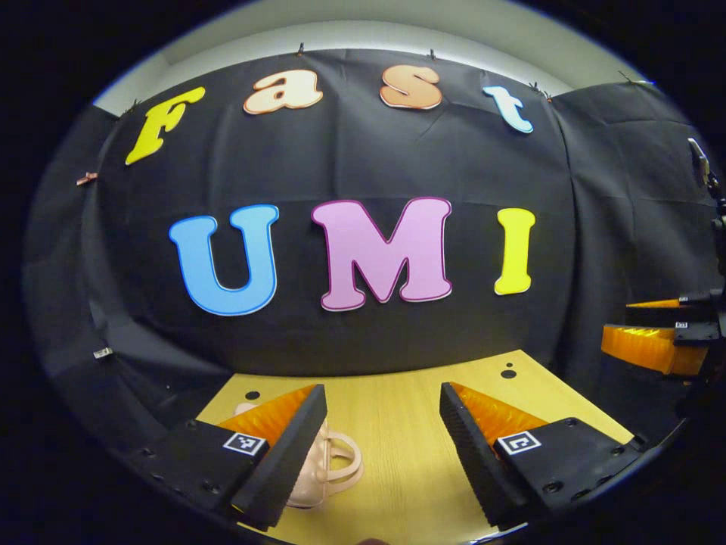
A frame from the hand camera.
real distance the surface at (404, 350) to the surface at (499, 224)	51.7 cm
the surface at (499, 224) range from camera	63.1 cm
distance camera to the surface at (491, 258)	64.8 cm
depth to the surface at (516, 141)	58.6 cm
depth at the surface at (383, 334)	68.1 cm
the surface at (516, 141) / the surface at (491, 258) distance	48.1 cm
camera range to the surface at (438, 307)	66.9 cm
